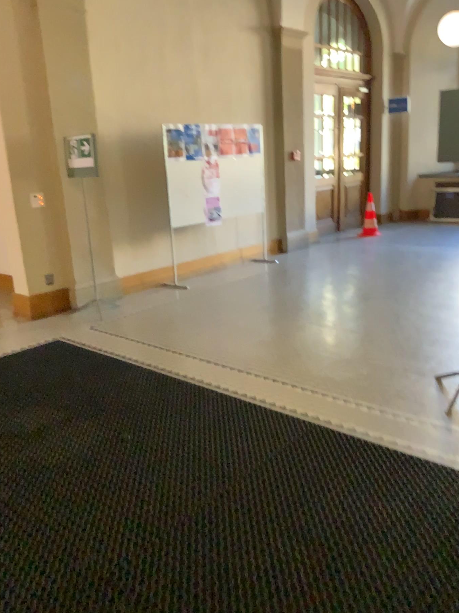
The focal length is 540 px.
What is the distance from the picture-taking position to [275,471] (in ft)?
8.80

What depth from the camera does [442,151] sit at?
10.3 ft

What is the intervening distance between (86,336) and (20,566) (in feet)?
9.66

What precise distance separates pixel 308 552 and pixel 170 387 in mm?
1818

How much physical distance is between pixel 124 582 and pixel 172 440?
1015 mm

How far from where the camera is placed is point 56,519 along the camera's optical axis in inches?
94.8

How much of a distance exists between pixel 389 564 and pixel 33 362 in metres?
3.28

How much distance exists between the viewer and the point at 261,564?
6.84 ft

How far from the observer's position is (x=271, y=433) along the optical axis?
3050 mm

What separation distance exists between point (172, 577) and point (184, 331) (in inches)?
117

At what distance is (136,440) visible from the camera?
302cm

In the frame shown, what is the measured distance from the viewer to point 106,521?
93.7 inches

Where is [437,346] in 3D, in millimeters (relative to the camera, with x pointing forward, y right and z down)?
(4160, 1595, 310)

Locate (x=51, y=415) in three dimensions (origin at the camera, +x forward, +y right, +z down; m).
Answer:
(3.41, -1.12, 0.68)

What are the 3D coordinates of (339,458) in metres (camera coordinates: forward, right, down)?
(2.76, 0.56, 0.77)

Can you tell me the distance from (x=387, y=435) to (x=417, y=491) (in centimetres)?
50

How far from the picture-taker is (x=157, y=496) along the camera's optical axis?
2535 mm

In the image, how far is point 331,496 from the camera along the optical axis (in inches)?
97.0
